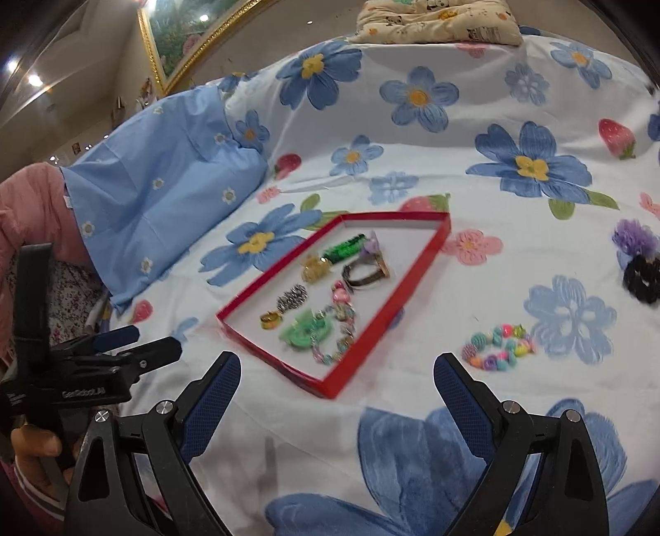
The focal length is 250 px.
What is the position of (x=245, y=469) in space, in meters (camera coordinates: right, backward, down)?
(-0.065, -0.138, 0.133)

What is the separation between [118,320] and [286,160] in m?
0.672

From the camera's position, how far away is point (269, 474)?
13.4cm

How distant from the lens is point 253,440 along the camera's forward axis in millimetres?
150

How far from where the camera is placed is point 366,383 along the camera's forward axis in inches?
7.64

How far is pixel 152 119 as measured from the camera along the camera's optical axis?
0.602m

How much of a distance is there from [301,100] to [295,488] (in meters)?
0.780

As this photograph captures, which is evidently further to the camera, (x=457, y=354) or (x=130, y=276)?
(x=130, y=276)

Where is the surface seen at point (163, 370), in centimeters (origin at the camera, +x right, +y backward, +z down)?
(-19.2, -22.5, 9.8)

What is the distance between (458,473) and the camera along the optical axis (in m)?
0.095

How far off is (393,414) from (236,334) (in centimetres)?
20.0

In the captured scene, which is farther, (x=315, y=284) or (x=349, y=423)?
(x=315, y=284)

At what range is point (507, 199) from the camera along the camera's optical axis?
32.7cm

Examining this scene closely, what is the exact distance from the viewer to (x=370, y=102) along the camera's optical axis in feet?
1.630

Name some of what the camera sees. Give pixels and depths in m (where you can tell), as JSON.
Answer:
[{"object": "black scrunchie", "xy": [644, 278]}, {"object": "purple fuzzy hair tie", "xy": [633, 237]}, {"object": "shallow red-rimmed cardboard tray", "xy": [363, 351], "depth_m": 0.207}]

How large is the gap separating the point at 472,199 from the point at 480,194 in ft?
0.071

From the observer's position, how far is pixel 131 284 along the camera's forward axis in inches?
20.84

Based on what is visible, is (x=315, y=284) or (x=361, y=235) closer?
(x=315, y=284)
